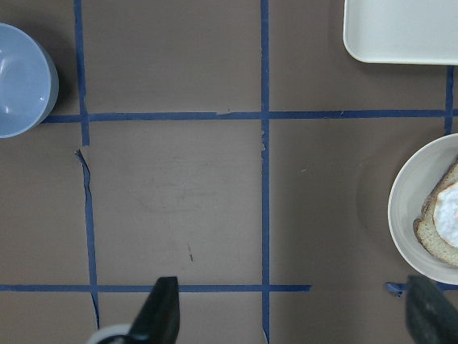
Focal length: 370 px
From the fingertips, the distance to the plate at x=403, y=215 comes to 38.1 centimetres.
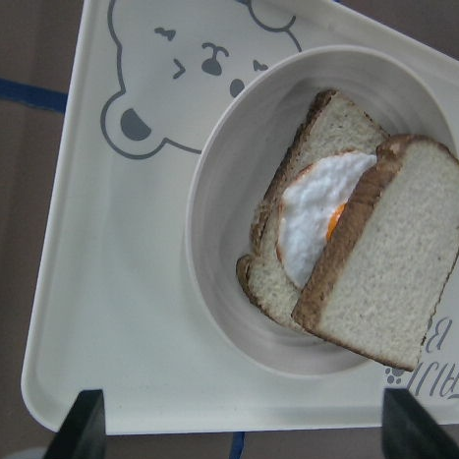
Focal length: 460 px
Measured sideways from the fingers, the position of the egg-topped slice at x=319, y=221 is 5.1 centimetres to the right.
